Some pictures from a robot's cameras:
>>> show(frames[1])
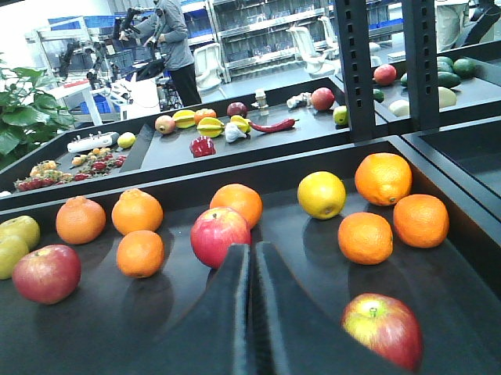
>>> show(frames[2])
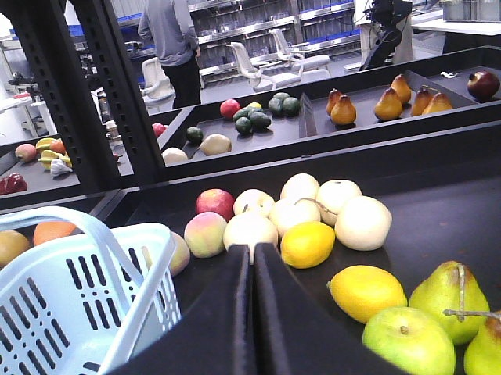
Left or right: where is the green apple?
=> right
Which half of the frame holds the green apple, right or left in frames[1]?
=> left
